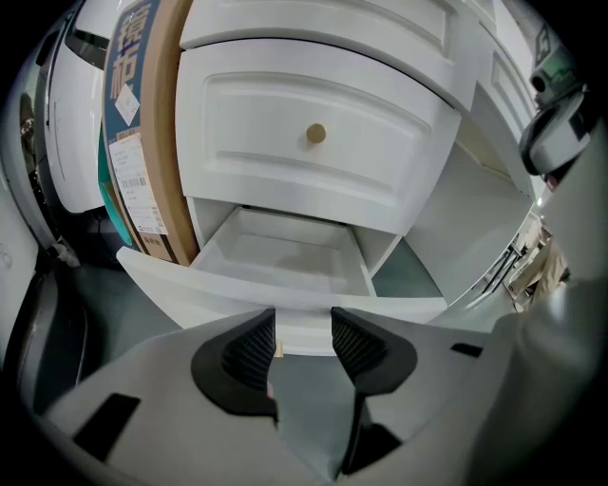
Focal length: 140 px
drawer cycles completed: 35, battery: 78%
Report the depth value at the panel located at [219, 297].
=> 10.3 cm
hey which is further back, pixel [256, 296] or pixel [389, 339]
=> Pixel [256, 296]
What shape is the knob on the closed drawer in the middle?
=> Round
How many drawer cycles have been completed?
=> 35 cycles
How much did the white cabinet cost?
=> I can't tell the cabinet's price from the photo.
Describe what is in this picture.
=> A gripper with two black fingers is in front of a white cabinet whose lower drawer is pulled open and empty, with a tall cardboard box standing to the left.
